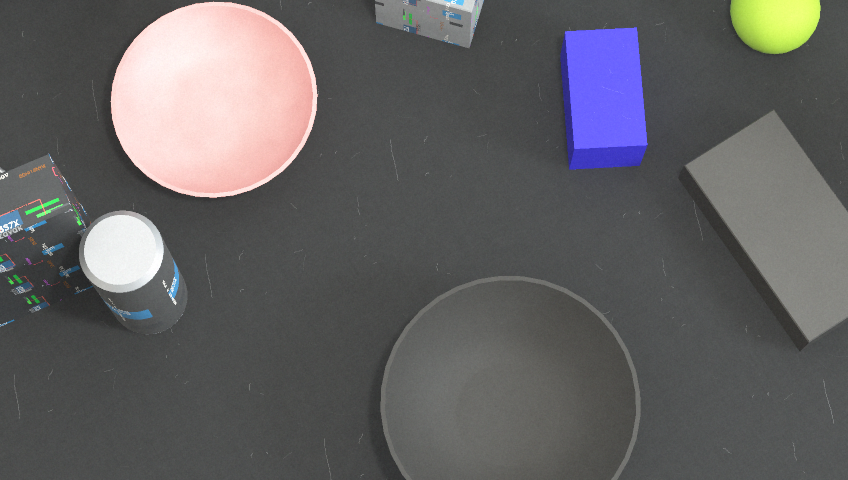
<question>Distance of the spot at pixel (51, 275) from the lens (centimetres)? Just the number.</question>
<answer>126</answer>
<question>What distance is the spot at pixel (591, 460) from the camera at (centimetres)? Just the number.</question>
<answer>127</answer>
<question>Guess how far the block near (603, 98) is from the lens. Measure in centimetres. Just the number.</question>
<answer>130</answer>
